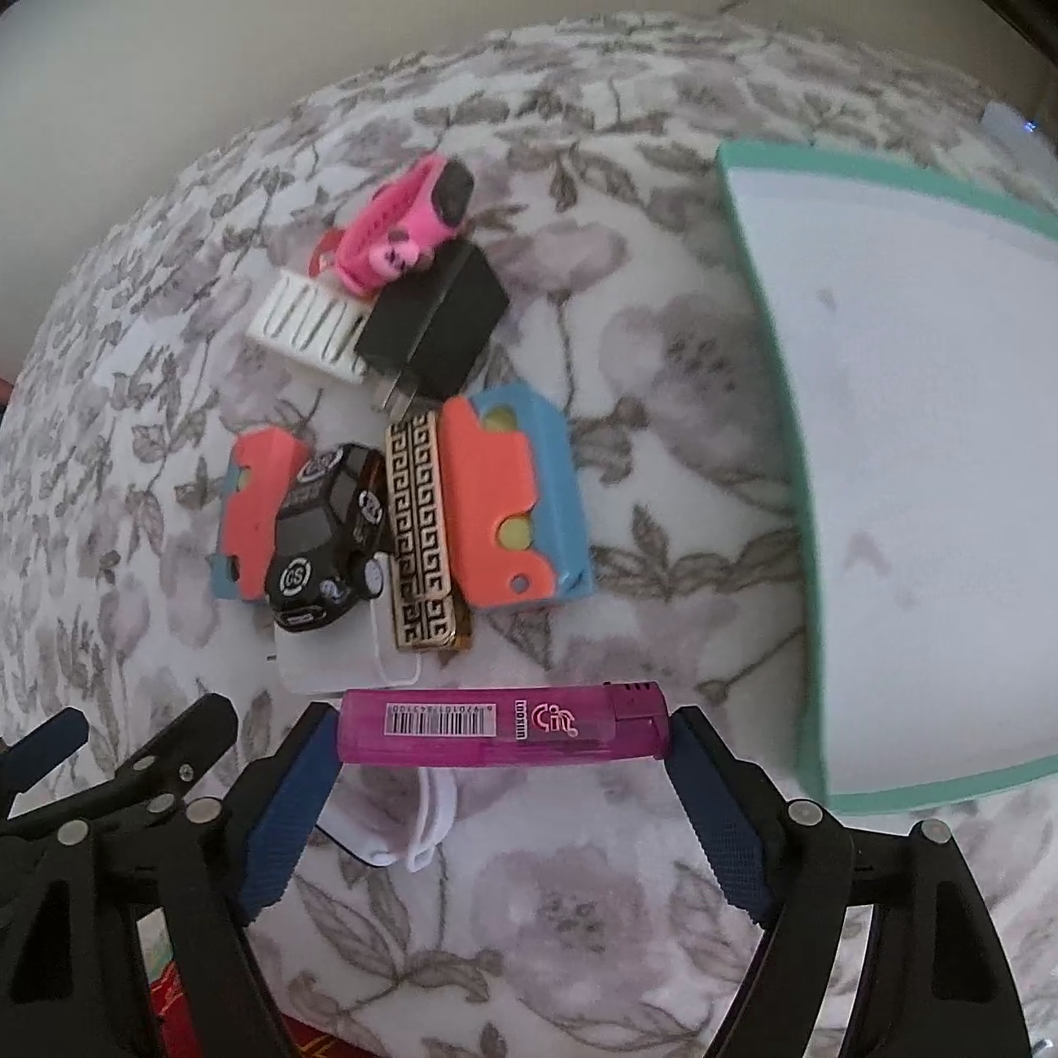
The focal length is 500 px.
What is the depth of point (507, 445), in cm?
14.5
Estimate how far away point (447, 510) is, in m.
0.153
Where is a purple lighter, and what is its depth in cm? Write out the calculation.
Position in the image: (503, 725)
Edge pixels: (502, 689), (504, 766)
Size in the image = √((504 - 502)² + (766 - 689)²) = 77 px
True size ≈ 1.8 cm
Distance from the camera = focal length · true size / size in the image = 500 · 1.8 / 77 = 11.7 cm
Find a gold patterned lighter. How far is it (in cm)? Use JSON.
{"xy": [421, 530], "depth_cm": 15.5}
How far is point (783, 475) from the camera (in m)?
0.136
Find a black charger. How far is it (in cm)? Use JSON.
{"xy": [434, 326], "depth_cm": 14.6}
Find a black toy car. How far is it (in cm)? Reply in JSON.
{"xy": [328, 530], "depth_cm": 13.7}
